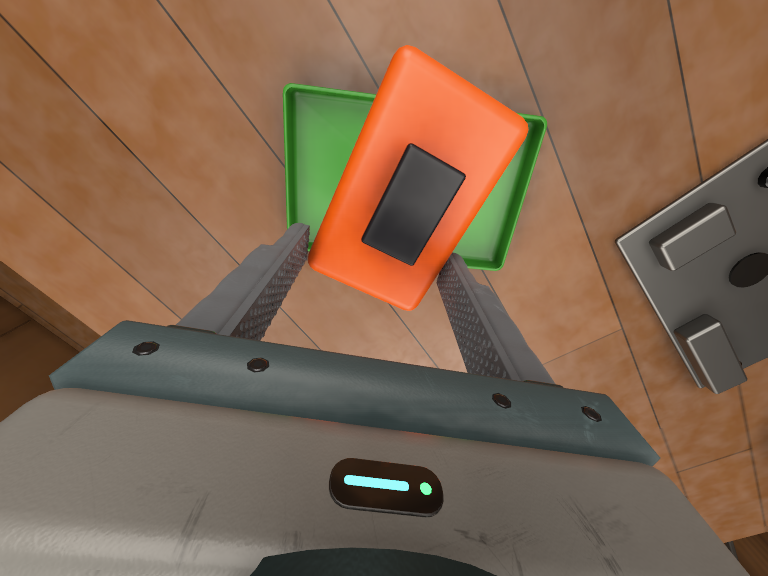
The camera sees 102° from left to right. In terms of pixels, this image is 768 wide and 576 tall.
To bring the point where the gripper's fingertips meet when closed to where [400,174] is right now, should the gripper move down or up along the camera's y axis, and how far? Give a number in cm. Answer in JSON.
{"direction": "up", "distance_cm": 3.3}

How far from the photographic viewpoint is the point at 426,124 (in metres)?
0.16

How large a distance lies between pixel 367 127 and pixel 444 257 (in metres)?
0.08

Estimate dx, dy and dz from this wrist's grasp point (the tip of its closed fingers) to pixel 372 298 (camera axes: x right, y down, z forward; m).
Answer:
(-0.012, 0.038, 0.252)

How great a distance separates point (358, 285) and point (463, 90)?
0.389ft

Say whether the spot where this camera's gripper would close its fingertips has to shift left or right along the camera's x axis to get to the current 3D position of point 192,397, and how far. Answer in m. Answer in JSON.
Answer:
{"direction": "left", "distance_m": 0.032}

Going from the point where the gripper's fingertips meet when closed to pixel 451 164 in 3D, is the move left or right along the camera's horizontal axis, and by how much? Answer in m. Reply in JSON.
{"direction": "right", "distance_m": 0.041}

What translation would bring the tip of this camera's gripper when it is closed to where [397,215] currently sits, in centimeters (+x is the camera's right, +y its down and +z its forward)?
(1.2, -1.5, -4.8)

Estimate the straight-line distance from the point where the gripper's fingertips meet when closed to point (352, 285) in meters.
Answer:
0.03

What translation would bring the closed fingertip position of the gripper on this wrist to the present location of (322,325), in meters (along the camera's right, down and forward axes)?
(-0.090, 0.080, 0.274)

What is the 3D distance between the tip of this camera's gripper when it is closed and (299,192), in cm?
22.6

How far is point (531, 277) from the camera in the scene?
445 mm

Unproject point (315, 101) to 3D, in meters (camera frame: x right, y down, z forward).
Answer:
(-0.075, -0.206, 0.341)

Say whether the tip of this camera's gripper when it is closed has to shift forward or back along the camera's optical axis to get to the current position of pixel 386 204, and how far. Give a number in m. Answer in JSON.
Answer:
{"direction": "back", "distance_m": 0.050}

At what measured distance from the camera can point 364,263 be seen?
0.622ft

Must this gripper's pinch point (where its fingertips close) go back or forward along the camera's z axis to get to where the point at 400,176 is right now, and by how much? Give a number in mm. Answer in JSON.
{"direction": "back", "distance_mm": 56}

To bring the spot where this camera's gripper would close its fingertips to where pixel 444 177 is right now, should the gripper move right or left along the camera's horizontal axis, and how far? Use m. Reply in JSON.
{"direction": "right", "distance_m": 0.035}

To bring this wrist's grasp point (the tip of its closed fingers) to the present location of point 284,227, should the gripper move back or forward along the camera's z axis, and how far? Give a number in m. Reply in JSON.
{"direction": "forward", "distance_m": 0.202}

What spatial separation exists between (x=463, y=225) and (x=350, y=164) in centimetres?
7.2

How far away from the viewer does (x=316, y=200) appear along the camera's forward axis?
0.39 meters
